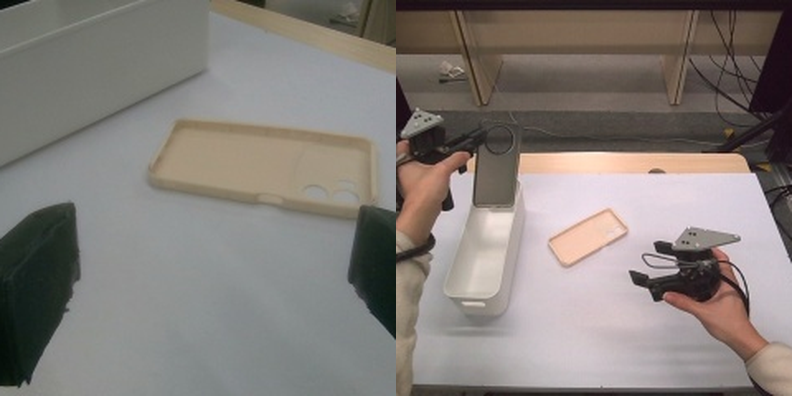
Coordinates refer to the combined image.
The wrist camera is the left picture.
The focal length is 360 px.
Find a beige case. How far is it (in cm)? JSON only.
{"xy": [261, 162], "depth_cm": 28.9}
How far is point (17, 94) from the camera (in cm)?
28.7
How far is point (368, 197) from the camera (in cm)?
25.3
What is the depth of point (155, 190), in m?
0.281
